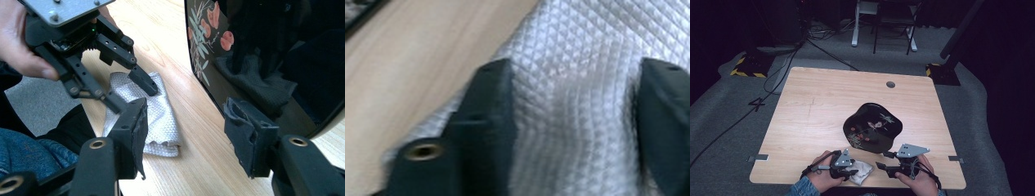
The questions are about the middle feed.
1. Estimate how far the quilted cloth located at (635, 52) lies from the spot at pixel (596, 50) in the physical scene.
10 millimetres
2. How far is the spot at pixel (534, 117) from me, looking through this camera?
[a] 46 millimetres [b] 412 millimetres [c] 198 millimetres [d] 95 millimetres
d
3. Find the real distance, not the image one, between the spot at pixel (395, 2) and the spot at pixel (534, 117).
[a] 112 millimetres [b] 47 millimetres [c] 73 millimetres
c
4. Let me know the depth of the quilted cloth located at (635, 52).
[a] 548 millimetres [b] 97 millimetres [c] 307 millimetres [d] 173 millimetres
b
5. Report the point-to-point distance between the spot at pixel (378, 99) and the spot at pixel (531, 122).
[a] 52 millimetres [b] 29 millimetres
a
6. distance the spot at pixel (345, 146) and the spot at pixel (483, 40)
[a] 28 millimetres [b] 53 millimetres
b
